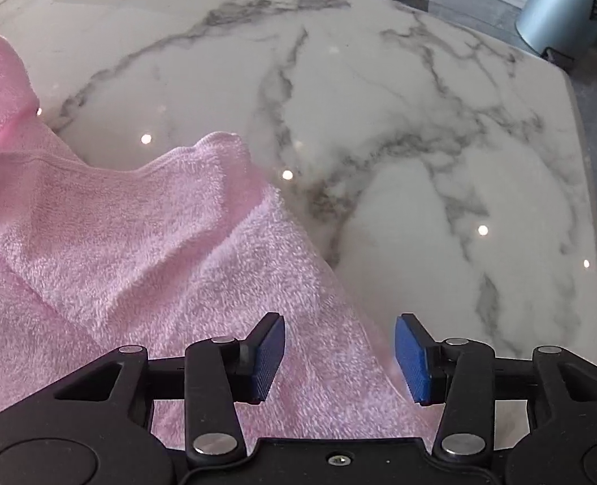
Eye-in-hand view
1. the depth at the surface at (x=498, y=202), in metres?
~0.272 m
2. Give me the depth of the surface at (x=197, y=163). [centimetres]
~23.0 cm
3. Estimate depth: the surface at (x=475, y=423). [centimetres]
~6.3 cm
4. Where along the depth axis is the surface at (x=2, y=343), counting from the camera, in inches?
~7.7 in
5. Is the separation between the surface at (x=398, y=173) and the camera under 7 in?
No
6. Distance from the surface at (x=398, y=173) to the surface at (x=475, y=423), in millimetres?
~221 mm
